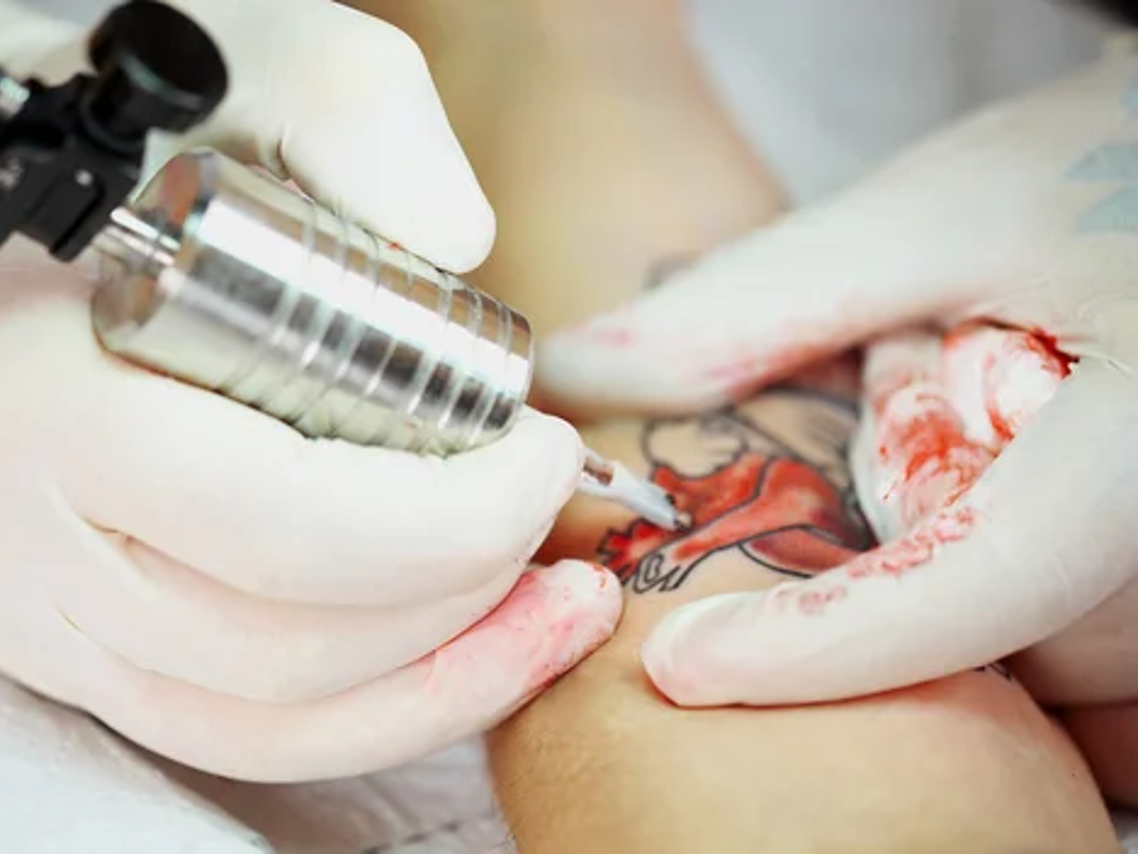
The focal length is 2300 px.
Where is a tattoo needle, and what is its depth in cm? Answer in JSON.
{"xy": [631, 492], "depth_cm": 28.4}
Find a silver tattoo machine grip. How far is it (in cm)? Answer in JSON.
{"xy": [317, 322], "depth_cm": 23.8}
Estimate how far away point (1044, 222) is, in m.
0.294
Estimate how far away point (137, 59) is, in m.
0.222
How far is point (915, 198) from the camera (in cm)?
31.4
